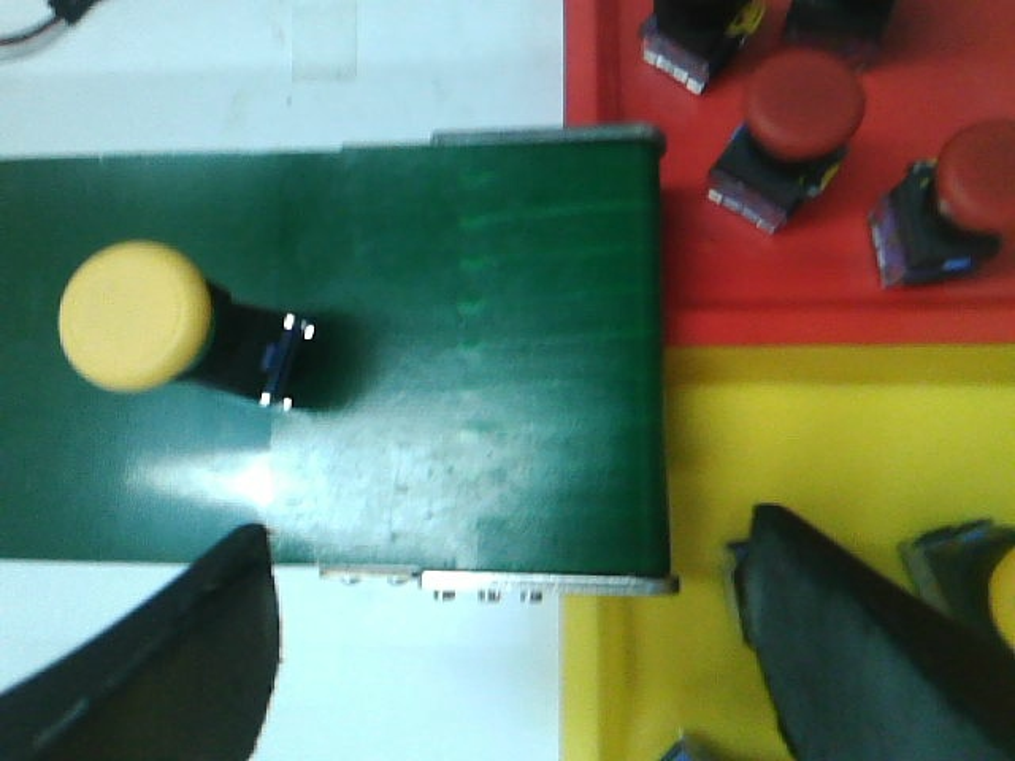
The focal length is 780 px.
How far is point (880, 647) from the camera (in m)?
0.078
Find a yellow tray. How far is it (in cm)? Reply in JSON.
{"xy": [885, 443], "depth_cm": 30.4}
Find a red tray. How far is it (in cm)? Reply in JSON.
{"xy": [801, 284], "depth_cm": 31.4}
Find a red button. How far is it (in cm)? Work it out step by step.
Pixel: (804, 99)
Endpoints: (762, 63), (843, 144)
Size in the image = sqrt((843 - 762)**2 + (144 - 63)**2) = 115 px
True size ~ 3.7 cm
Distance from the camera = focal length * true size / size in the image = 780 * 3.7 / 115 = 25.1 cm
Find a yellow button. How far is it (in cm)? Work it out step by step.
Pixel: (135, 305)
Endpoints: (59, 316), (211, 316)
Size in the image = 211 - 59 = 152 px
True size ~ 3.7 cm
Distance from the camera = focal length * true size / size in the image = 780 * 3.7 / 152 = 19.0 cm
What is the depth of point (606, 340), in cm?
25.4
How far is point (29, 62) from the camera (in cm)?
37.4
